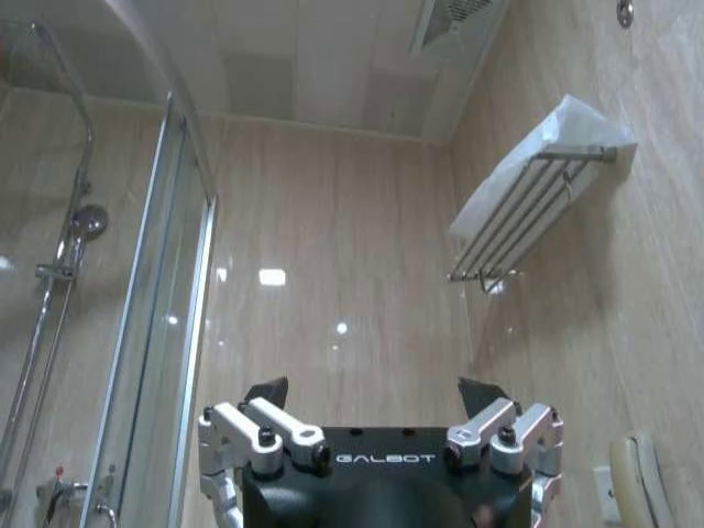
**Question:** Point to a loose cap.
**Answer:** I don't see the loose cap anywhere in the frame.

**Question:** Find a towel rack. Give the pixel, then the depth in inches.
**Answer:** (528, 208), 38.4 inches

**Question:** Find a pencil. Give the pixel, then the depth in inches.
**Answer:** I can't see the pencil here.

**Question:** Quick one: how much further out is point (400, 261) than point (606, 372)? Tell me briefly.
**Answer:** Around 28.1 inches, I think.

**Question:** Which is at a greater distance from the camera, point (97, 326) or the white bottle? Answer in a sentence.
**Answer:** I can't spot any white bottle.

